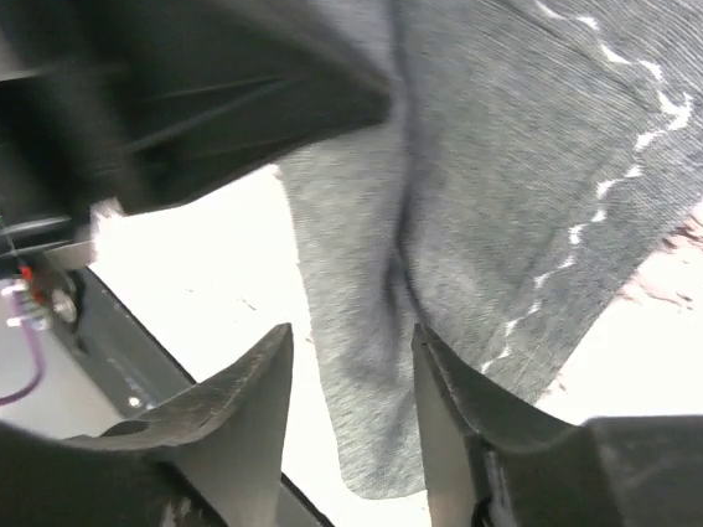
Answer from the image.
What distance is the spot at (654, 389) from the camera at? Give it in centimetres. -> Roughly 15.4 centimetres from the viewpoint.
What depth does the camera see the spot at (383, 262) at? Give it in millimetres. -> That's 188 millimetres.
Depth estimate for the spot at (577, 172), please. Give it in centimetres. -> Approximately 14.5 centimetres.
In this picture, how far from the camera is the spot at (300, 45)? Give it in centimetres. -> Estimated at 13.1 centimetres.
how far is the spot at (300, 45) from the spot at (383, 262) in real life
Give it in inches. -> Just about 3.4 inches.
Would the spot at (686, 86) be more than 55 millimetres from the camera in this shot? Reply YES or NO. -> YES
